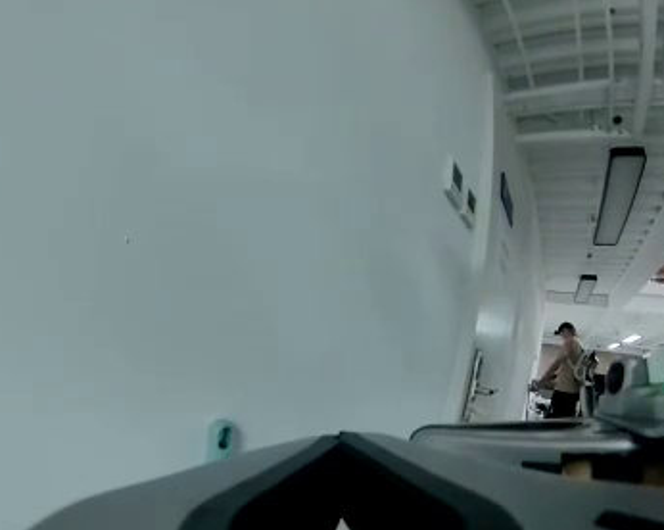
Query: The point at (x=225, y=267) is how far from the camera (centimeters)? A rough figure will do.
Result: 24 cm.
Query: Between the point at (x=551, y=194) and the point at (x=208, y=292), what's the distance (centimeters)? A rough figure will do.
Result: 278 cm.
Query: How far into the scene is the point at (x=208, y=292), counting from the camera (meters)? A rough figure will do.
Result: 0.23 m.
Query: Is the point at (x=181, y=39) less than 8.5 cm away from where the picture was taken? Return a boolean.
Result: False
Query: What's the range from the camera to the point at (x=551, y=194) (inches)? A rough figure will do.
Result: 82 in.
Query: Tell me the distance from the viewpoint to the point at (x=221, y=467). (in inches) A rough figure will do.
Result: 3 in.
